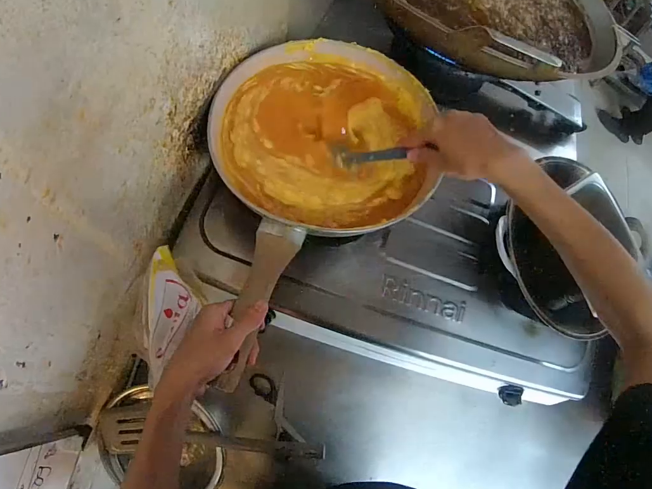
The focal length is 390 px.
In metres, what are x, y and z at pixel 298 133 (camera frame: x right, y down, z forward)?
(-0.036, -0.147, 0.501)

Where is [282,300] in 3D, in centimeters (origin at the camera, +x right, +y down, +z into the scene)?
(-6.0, 7.8, 54.1)

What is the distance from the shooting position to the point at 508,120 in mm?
812

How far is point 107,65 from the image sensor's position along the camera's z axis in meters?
0.236

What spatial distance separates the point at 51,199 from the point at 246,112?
31.1 centimetres

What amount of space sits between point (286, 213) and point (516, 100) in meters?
0.670

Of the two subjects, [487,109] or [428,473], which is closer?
[428,473]

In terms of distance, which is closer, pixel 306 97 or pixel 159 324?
pixel 159 324

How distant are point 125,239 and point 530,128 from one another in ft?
2.849

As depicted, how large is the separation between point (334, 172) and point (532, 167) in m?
0.247

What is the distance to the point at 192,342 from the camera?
1.089 feet

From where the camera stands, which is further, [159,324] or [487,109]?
[487,109]

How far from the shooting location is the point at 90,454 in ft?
1.443

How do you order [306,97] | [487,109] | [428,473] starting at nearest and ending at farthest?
[306,97] → [428,473] → [487,109]

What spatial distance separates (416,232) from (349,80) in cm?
24.5

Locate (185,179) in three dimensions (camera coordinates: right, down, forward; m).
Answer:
(-0.186, -0.087, 0.493)

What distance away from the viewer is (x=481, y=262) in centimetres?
55.2

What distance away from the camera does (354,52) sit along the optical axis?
1.824 ft

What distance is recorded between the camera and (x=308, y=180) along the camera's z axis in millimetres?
477

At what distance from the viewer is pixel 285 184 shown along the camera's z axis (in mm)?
474

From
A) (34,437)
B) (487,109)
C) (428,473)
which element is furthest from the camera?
(487,109)

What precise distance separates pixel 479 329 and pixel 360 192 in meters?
0.269

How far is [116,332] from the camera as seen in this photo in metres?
0.435
